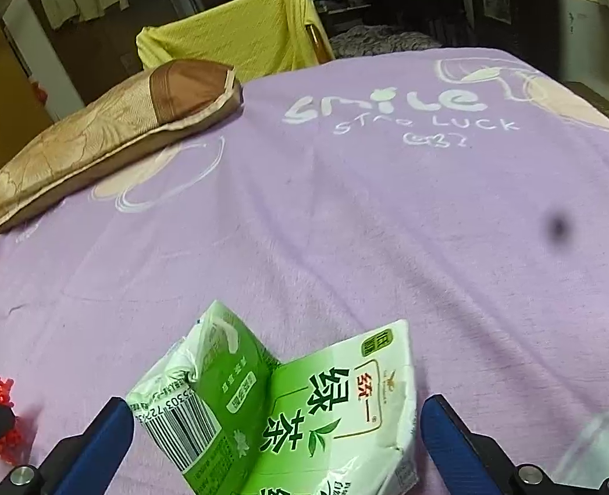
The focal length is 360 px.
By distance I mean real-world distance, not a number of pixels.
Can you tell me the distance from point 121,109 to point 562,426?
1.840 ft

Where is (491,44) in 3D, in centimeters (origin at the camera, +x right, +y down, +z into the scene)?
(92.5, -103.6, 138.8)

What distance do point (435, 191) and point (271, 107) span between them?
27.1 centimetres

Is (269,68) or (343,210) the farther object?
(269,68)

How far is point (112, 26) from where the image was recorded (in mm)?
1737

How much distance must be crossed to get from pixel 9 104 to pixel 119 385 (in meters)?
2.539

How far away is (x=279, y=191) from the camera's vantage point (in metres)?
0.270

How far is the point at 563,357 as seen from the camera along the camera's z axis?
12.4cm

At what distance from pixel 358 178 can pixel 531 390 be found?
0.181 m

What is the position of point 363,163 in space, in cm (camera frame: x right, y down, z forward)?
(4.5, -6.5, 26.8)

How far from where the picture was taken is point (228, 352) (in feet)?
0.407

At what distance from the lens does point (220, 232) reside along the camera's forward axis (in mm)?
250

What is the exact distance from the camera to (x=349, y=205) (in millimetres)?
234

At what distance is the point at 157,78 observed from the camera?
444 millimetres

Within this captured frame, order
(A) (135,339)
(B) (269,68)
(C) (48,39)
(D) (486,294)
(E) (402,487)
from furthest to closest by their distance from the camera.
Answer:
(C) (48,39)
(B) (269,68)
(A) (135,339)
(D) (486,294)
(E) (402,487)

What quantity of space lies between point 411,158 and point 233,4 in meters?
0.997

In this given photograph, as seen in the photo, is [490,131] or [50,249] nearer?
[490,131]

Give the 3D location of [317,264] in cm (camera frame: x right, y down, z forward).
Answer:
(0.8, 1.0, 20.5)

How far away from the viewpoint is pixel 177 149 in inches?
16.50

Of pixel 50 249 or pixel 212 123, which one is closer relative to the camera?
pixel 50 249

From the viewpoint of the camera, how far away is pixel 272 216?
24.8cm

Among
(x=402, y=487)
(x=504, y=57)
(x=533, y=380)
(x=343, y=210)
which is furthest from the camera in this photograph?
(x=504, y=57)

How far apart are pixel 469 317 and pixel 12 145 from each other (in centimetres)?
253.8
